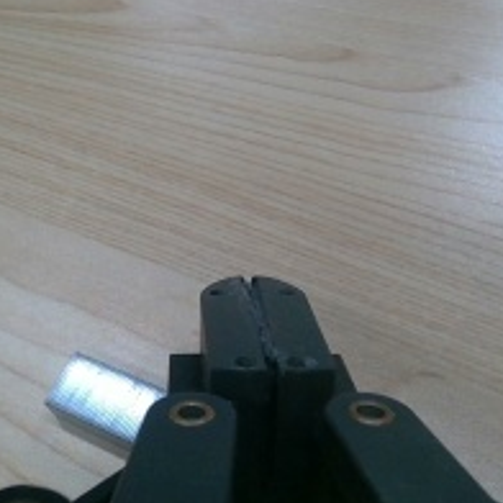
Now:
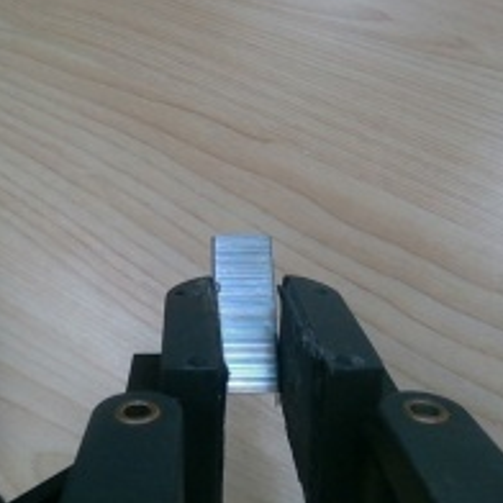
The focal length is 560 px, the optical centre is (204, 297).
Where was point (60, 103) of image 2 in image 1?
out of view
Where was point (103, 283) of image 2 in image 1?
out of view
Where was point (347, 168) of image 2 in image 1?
[34, 207]
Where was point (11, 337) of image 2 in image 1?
out of view
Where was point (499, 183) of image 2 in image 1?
[217, 199]
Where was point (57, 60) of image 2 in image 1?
out of view
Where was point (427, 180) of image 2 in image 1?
[128, 210]
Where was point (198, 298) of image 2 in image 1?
on the gripper
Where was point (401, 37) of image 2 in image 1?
[132, 27]
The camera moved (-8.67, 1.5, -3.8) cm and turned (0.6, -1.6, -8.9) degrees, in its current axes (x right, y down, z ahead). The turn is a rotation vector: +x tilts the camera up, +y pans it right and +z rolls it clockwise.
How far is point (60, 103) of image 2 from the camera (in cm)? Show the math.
Match in image 1: out of view, so can't triangulate
Depth ~ 21.4 cm
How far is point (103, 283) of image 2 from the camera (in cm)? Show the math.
Match in image 1: out of view, so can't triangulate
Depth ~ 16.7 cm
